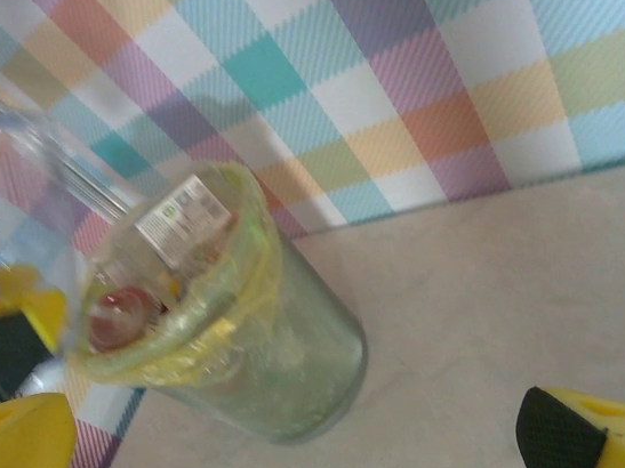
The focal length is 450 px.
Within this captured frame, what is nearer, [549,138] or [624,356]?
[624,356]

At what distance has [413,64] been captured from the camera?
1.772ft

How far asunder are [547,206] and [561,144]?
78 millimetres

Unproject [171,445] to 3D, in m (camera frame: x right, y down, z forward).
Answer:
(-0.222, 0.335, 0.686)

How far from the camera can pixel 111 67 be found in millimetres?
641

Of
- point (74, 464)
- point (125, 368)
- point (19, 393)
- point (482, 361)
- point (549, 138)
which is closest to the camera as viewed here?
point (19, 393)

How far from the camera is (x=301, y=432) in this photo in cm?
54.2

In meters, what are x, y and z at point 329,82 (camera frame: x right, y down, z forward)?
(0.022, -0.195, 0.583)

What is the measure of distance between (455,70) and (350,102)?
13.5 cm

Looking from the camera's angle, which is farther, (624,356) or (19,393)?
(624,356)

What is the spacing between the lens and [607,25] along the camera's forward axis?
0.464 meters

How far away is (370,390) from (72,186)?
662mm

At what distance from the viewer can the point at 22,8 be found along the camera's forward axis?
1.962 feet

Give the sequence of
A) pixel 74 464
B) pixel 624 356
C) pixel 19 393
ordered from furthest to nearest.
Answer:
1. pixel 74 464
2. pixel 624 356
3. pixel 19 393

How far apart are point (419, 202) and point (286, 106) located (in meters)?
0.254

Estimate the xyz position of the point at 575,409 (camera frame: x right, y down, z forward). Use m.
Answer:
(0.046, 0.030, 0.079)

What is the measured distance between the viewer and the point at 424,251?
64.8cm

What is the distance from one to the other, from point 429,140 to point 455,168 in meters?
0.059

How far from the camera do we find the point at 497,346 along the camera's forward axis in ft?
1.645

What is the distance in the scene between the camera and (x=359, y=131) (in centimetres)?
63.3

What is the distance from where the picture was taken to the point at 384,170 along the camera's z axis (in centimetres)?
67.6

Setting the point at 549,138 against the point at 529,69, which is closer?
the point at 529,69

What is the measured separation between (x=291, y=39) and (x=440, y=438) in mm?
485
